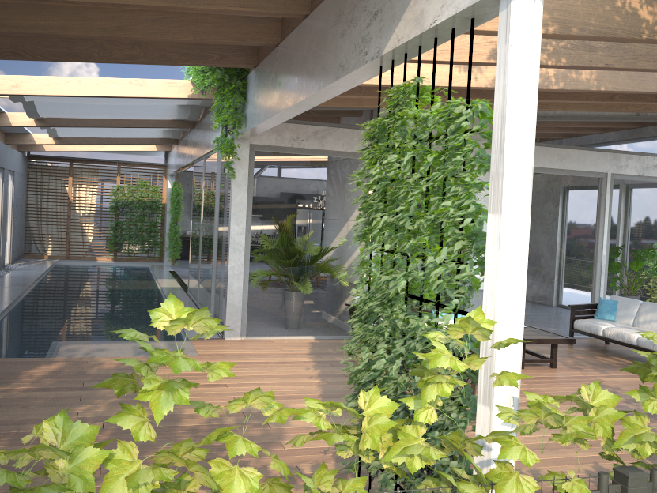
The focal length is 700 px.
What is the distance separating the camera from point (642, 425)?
257cm

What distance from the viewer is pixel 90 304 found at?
41.7ft

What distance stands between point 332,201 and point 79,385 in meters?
4.41

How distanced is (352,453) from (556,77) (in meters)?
6.80

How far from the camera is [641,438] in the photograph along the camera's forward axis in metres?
2.49

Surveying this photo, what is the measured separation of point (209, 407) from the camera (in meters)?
2.20

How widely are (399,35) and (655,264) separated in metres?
9.24

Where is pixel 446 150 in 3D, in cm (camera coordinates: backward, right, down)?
(-336, 57, -46)

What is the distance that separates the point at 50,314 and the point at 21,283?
12.7ft

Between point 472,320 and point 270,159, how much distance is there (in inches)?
300

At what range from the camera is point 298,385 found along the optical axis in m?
7.17

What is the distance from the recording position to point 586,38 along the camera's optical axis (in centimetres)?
550

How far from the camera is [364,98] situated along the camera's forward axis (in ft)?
30.6

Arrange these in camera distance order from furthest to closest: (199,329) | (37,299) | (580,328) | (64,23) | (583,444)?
(37,299) > (580,328) > (64,23) > (583,444) > (199,329)

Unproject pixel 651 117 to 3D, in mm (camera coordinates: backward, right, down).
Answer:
(-11292, 5244, -2096)

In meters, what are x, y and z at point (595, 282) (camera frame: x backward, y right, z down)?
(-11.16, 4.26, 0.57)

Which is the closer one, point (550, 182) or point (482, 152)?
point (482, 152)

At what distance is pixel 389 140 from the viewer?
4.17 meters

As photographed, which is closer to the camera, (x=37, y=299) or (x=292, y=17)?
(x=292, y=17)

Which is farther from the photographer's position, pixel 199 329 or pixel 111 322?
pixel 111 322

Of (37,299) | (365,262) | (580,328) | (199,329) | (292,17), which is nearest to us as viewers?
(199,329)

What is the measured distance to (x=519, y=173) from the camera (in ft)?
9.39

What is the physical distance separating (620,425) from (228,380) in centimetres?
376
